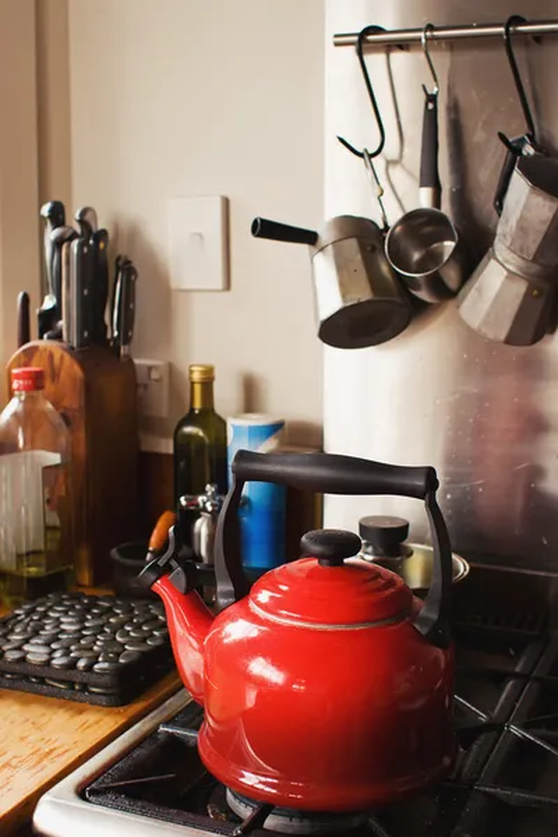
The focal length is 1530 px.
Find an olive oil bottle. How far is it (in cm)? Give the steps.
Location: (200, 440)
Edge pixels: (183, 532), (204, 364)
Apparent span = sqrt((204 - 183)^2 + (532 - 364)^2) = 169 px
Actual span ≈ 16.5 cm
Depth = focal length * actual span / apparent span = 1530 * 16.5 / 169 = 149.4 cm
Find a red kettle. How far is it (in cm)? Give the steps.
Location: (318, 652)
Edge pixels: (288, 454), (341, 811)
Apparent span = sqrt((341 - 288)^2 + (811 - 454)^2) = 361 px
Actual span ≈ 24.6 cm
Depth = focal length * actual span / apparent span = 1530 * 24.6 / 361 = 104.3 cm
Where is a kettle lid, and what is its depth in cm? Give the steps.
Location: (331, 586)
Edge pixels: (255, 583), (409, 589)
Apparent span = sqrt((409 - 255)^2 + (589 - 583)^2) = 154 px
Actual span ≈ 10.6 cm
Depth = focal length * actual span / apparent span = 1530 * 10.6 / 154 = 105.3 cm
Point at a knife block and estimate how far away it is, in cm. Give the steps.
Location: (94, 444)
Edge pixels: (80, 349), (108, 578)
Apparent span = sqrt((108 - 80)^2 + (578 - 349)^2) = 231 px
Actual span ≈ 22.5 cm
Depth = focal length * actual span / apparent span = 1530 * 22.5 / 231 = 149.0 cm
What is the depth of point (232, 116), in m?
1.50
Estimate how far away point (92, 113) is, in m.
1.58
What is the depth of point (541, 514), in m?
1.38
